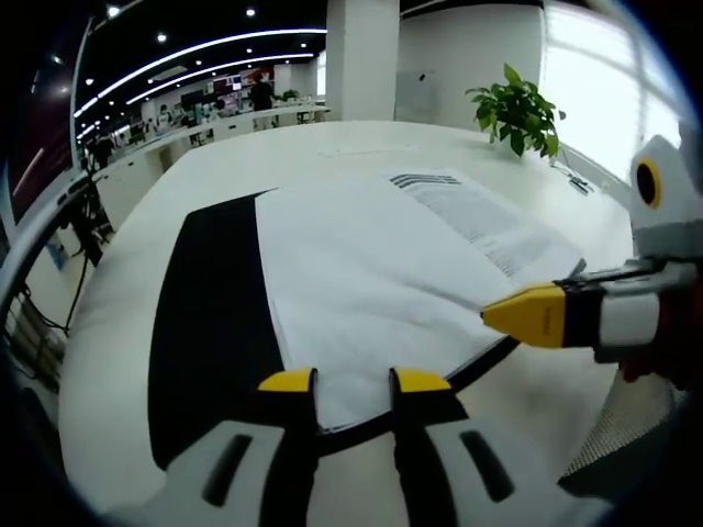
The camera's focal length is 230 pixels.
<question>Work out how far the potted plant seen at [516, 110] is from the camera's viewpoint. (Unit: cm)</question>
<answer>52.6cm</answer>
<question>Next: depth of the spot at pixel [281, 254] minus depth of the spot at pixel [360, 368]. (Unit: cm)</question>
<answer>7.7cm</answer>
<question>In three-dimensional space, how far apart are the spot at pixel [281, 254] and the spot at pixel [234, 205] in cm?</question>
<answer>14.3cm</answer>
